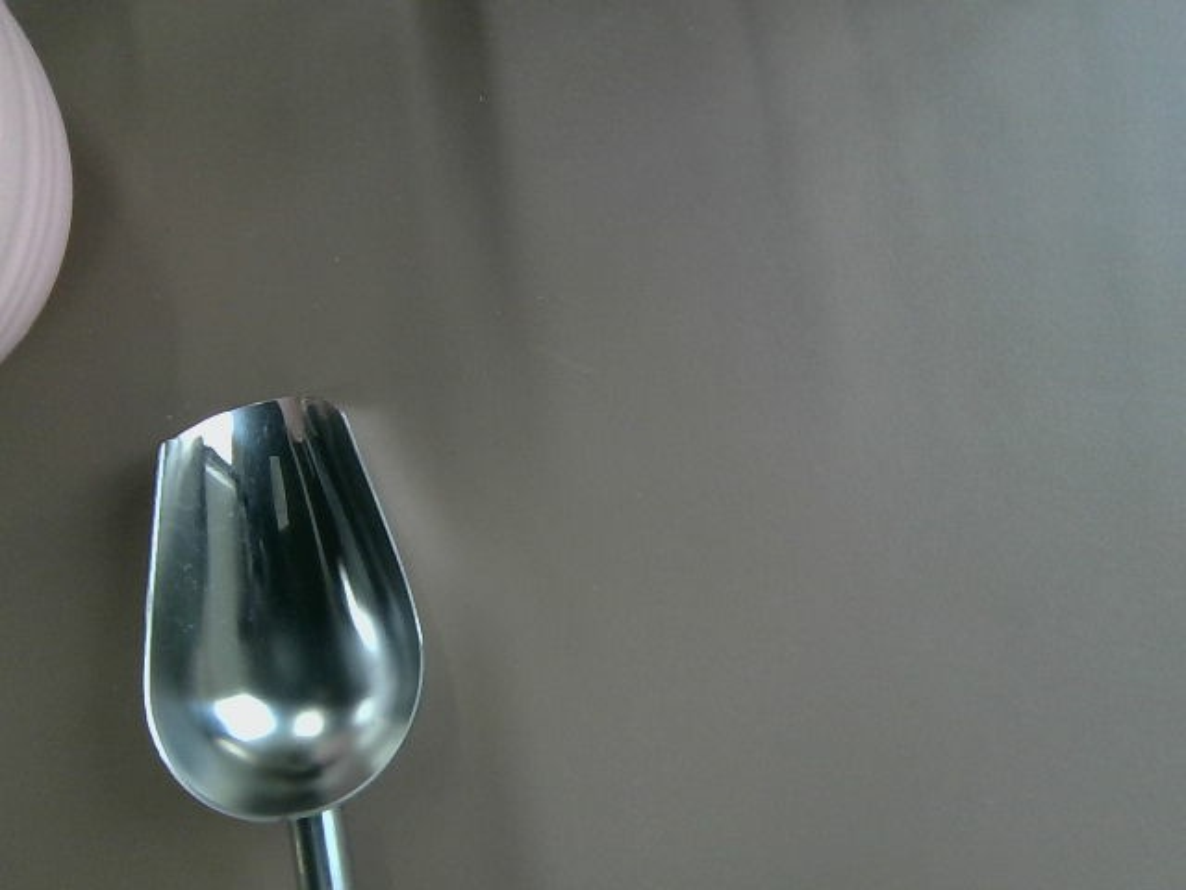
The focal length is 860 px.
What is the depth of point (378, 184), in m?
0.342
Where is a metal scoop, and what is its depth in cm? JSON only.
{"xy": [282, 640], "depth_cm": 31.4}
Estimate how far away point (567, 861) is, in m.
0.340
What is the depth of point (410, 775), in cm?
34.1
